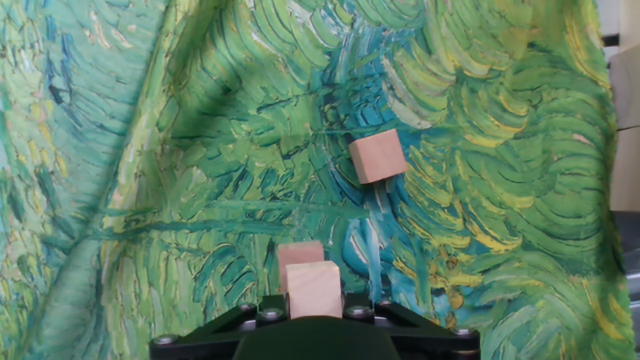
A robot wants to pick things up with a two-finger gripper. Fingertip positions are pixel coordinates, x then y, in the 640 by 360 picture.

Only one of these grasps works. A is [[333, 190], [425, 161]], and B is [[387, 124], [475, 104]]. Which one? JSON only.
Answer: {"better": "A", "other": "finger_hits_object"}

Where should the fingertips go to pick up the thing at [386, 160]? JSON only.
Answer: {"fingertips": [[340, 168], [408, 148]]}

